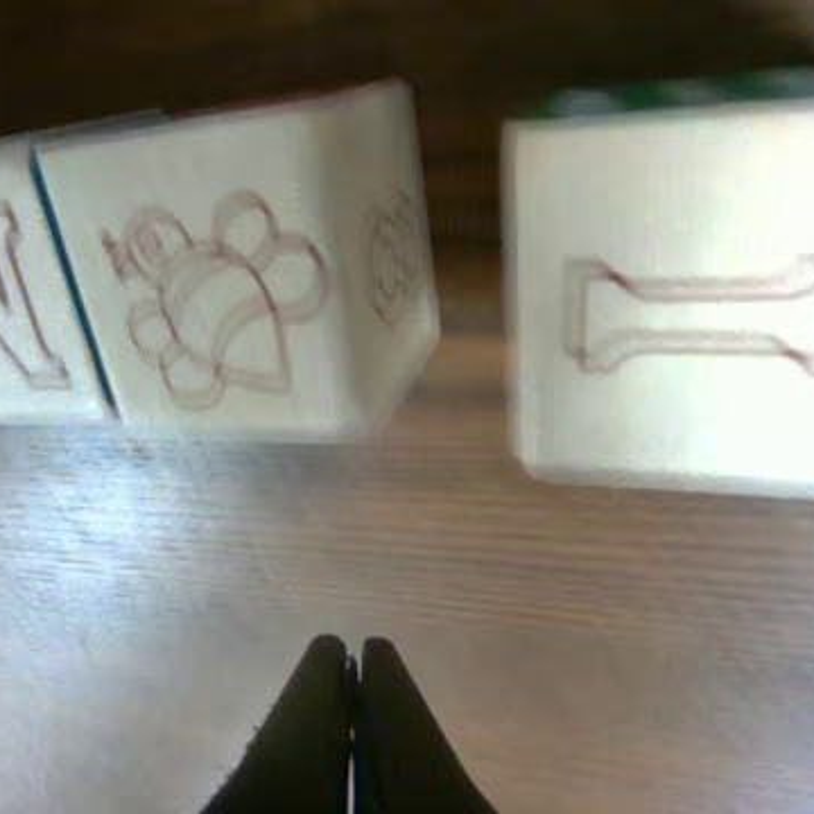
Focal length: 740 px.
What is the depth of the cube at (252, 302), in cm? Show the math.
Real span ≈ 3.0 cm
Opposite edges: (220, 113), (275, 436)
Span in the image = √((275 - 220)² + (436 - 113)²) = 328 px
Depth = focal length · real span / span in the image = 740 · 3.0 / 328 = 6.8 cm
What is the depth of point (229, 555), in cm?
12.8
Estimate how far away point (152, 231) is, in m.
0.07
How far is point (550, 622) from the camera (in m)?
0.11
